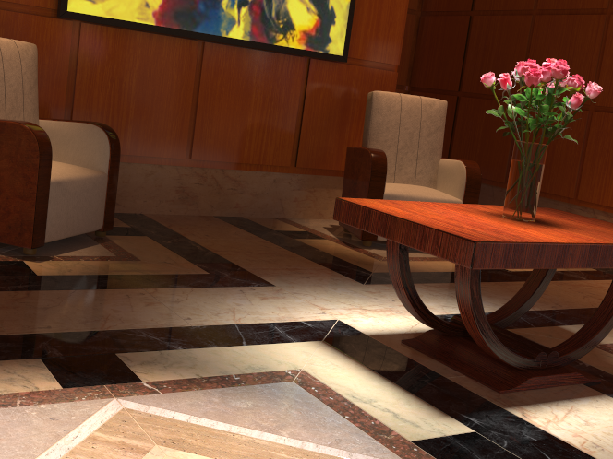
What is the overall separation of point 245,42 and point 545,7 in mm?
3391

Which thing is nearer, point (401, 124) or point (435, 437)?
point (435, 437)

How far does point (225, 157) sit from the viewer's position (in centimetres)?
535

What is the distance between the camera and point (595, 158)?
22.4 feet

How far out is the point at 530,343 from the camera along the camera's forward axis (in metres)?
2.99

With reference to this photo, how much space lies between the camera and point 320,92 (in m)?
5.64

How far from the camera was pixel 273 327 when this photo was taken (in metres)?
3.12

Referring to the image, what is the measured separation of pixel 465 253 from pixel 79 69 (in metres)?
3.08

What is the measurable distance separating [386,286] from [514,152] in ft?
4.19

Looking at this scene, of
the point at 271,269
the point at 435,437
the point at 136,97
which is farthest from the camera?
the point at 136,97

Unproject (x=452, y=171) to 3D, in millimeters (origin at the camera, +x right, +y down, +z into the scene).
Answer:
(941, -373, 5279)

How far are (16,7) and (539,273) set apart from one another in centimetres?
313

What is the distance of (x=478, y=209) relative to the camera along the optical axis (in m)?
3.19

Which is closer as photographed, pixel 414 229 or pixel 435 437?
pixel 435 437

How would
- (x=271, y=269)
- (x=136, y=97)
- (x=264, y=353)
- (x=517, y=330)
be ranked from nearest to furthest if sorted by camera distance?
(x=264, y=353) → (x=517, y=330) → (x=271, y=269) → (x=136, y=97)

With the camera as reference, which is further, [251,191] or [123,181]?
[251,191]

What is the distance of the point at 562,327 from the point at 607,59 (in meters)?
3.77

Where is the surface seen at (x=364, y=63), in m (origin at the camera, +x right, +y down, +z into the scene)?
(0.41, -1.19, 5.81)

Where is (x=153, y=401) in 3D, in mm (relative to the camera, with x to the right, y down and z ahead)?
(-424, 477, 2277)

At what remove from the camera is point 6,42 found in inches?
156

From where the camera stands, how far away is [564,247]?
2609mm

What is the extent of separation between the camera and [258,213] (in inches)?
222

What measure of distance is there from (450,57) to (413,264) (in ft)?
13.7
